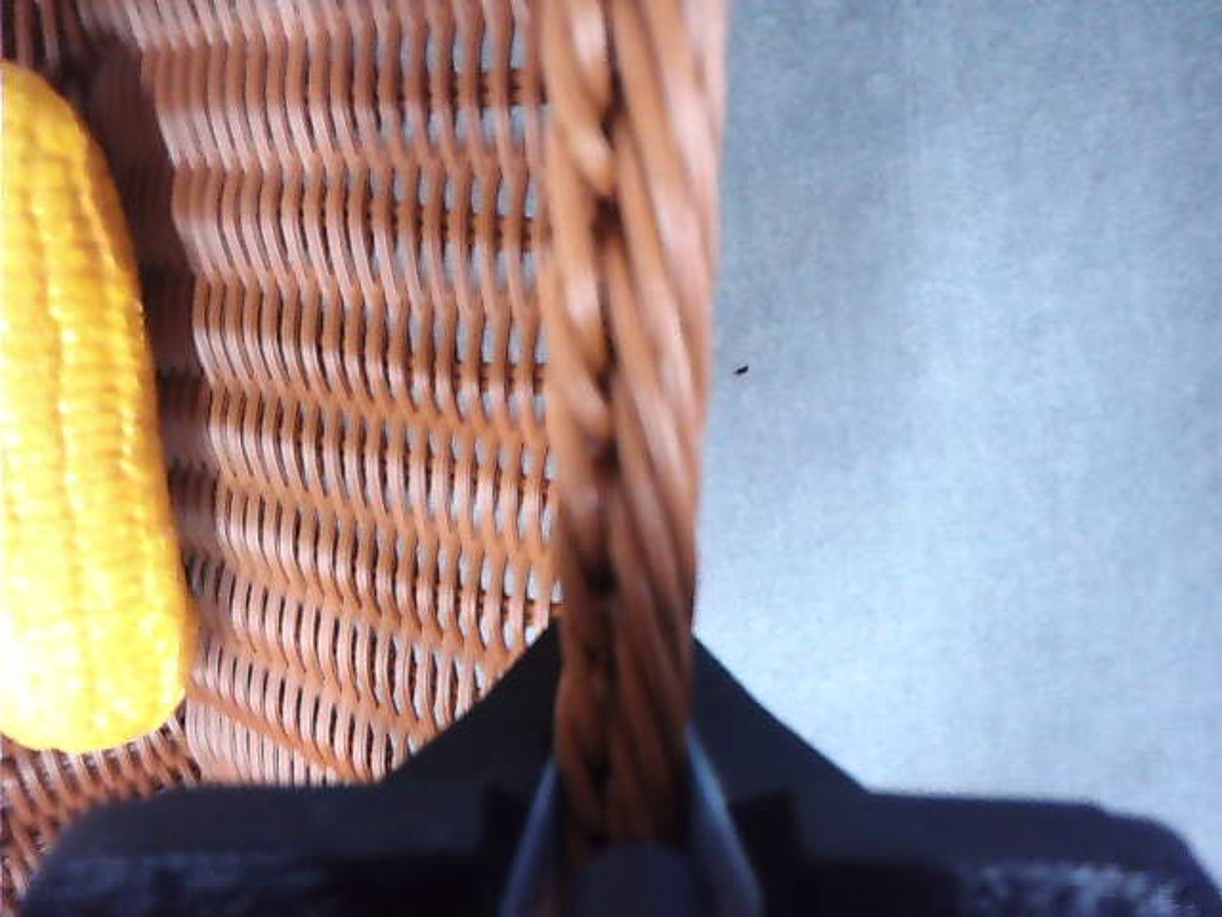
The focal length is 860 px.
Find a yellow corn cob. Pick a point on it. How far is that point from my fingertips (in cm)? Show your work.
Where the fingertips would meet: pixel (625, 622), depth ≈ 13.4 cm
Yellow corn cob: pixel (77, 423), depth ≈ 18.9 cm
Forward = object depth − fingertip depth = 18.9 − 13.4 = 5.5 cm
Right of the fingertips ≈ -12.0 cm
Down from the fingertips ≈ -3.3 cm
Straight-line distance = √(forward² + right² + down²) = √(5.5² + (-12.0)² + (-3.3)²) = 13.6 cm
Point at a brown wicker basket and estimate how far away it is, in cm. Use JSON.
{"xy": [384, 383], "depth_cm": 18.1}
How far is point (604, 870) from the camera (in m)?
0.076
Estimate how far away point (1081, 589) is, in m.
0.301
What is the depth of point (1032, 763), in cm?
31.3
